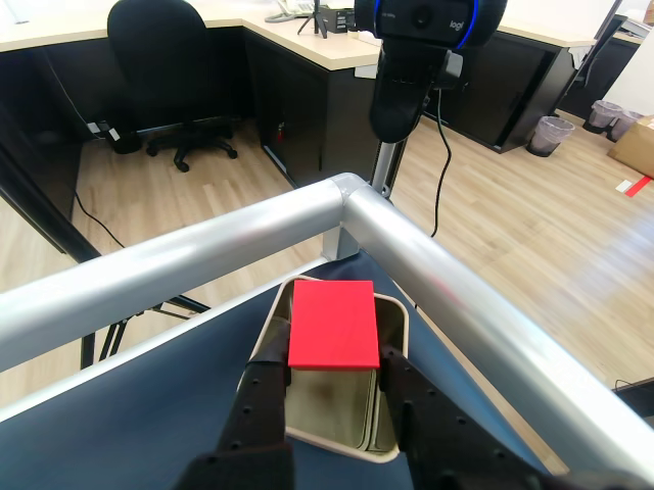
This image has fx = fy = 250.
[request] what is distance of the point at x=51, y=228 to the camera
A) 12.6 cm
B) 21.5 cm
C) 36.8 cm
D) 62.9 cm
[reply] C
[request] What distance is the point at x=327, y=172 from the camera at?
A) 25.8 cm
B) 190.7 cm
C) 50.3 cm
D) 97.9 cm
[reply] D
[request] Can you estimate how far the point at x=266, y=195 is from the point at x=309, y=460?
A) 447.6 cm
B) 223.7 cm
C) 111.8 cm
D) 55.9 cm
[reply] C
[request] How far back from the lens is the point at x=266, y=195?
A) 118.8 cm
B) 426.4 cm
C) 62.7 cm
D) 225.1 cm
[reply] A
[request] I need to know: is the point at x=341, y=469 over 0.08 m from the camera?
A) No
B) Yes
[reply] B
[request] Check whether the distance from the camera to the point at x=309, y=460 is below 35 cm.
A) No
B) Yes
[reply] B
